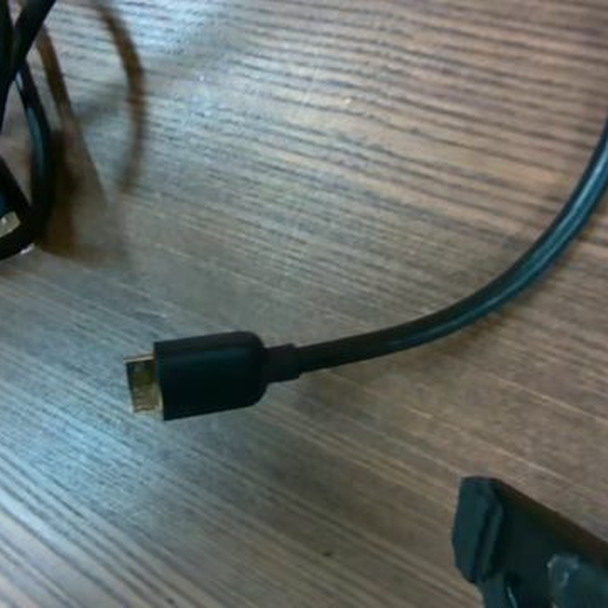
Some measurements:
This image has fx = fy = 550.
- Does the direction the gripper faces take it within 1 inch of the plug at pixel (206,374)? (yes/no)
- Yes.
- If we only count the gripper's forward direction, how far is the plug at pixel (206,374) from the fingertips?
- About 26 millimeters along the axis.
